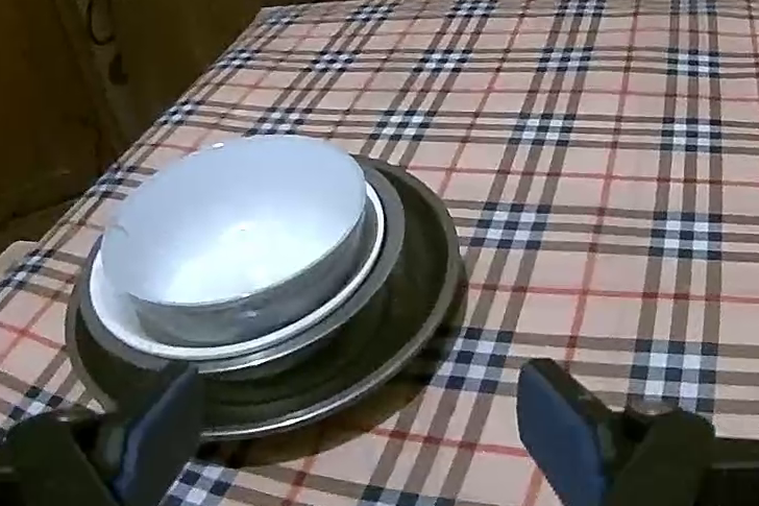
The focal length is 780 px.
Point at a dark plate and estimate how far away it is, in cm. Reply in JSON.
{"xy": [402, 316], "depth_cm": 36.8}
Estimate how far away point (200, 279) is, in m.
0.386
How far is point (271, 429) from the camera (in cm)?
32.1
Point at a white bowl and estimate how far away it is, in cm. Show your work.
Position in the image: (240, 237)
Endpoints: (121, 291), (365, 183)
Apparent size = √((365 - 121)² + (291 - 183)²) = 267 px
Actual size ≈ 12.6 cm
Depth = focal length · actual size / apparent size = 780 · 12.6 / 267 = 36.8 cm
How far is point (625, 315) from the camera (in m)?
0.362
